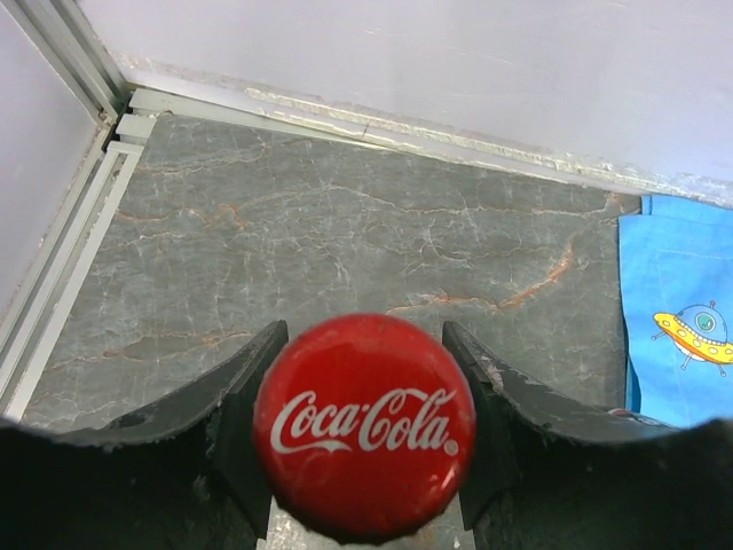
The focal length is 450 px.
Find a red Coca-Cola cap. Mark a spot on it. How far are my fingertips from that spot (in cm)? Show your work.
Where the fingertips would meet: pixel (366, 332), depth ≈ 14.9 cm
Red Coca-Cola cap: pixel (364, 435), depth ≈ 7.9 cm
Ahead = object depth - fingertip depth = 7.9 - 14.9 = -7.0 cm
Right of the fingertips ≈ 0.1 cm
Down from the fingertips ≈ 1.0 cm
Distance = sqrt(ahead^2 + right^2 + down^2) = sqrt((-7.0)^2 + 0.1^2 + 1.0^2) = 7.1 cm
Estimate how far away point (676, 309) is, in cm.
30.9
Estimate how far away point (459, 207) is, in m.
0.343
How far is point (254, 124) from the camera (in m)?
0.367
